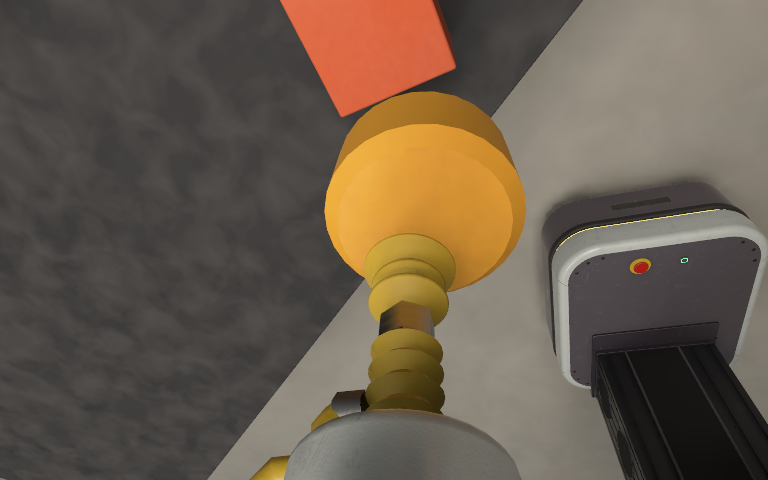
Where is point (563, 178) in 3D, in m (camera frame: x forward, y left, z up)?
(1.277, -0.497, 0.170)

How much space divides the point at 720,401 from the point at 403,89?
1.241 meters

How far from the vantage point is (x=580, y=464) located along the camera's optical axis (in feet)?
6.899

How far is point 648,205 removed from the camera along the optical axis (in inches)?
46.46

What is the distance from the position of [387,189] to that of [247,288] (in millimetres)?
429

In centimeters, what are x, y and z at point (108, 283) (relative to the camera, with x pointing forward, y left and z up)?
(51.9, 31.0, -4.9)

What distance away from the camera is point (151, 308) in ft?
1.763

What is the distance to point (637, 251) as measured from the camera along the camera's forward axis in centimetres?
110.0

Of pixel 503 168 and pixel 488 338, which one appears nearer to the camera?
pixel 503 168

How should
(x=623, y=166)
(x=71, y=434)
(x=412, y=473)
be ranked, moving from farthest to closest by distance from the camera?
(x=623, y=166) → (x=71, y=434) → (x=412, y=473)

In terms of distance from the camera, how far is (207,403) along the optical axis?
25.27 inches

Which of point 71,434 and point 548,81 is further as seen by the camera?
point 548,81

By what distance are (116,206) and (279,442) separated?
200.3 cm

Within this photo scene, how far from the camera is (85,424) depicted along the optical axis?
0.698 meters

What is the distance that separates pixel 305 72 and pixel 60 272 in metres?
0.374

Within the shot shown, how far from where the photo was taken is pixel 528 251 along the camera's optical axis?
1430 mm

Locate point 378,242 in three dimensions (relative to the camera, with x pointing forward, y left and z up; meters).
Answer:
(0.120, 0.001, -0.001)

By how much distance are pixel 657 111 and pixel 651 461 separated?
2.724ft

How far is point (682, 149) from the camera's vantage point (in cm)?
120.4

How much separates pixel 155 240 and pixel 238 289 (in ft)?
0.323

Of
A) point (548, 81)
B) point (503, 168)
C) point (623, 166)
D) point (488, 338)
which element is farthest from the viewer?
point (488, 338)

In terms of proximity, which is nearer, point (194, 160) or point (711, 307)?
point (194, 160)

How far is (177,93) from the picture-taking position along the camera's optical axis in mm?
383
